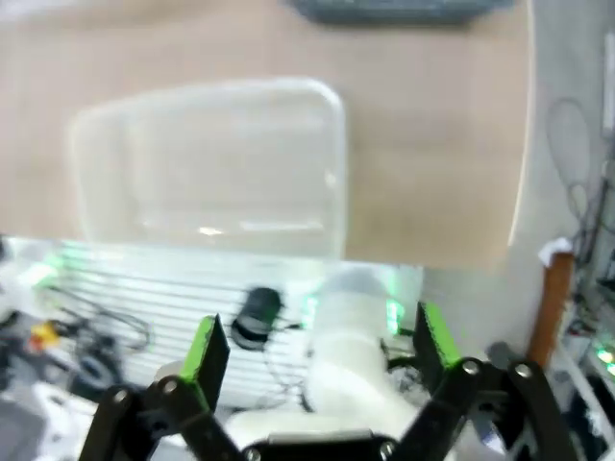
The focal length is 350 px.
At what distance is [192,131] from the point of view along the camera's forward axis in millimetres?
423

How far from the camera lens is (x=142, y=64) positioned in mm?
399

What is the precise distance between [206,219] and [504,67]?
0.43 m

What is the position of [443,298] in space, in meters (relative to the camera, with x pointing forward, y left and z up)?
(1.371, -0.566, -0.250)

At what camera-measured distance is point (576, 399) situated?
154.2 centimetres

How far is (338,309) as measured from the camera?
0.53 metres

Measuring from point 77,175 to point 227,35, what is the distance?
0.829 ft

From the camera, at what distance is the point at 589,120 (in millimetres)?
999

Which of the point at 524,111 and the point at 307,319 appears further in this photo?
the point at 307,319

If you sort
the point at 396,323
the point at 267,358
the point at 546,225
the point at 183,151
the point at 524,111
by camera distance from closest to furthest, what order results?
the point at 524,111
the point at 183,151
the point at 396,323
the point at 267,358
the point at 546,225

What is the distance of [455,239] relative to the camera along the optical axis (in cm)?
42.4

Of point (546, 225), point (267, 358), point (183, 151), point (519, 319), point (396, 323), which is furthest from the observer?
point (519, 319)

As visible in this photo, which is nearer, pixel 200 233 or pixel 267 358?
pixel 200 233

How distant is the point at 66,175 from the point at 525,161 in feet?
2.22

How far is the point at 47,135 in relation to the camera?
0.45 meters

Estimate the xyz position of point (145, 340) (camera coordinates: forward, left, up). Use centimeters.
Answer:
(75.5, 38.9, -24.6)

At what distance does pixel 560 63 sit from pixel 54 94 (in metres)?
1.52

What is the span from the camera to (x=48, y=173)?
0.48m

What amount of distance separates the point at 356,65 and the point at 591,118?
126.7 centimetres

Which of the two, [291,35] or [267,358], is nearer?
[291,35]

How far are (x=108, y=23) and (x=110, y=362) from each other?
0.79 meters

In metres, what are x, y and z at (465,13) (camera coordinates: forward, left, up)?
(0.299, -0.173, 0.246)

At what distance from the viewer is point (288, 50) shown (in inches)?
14.70
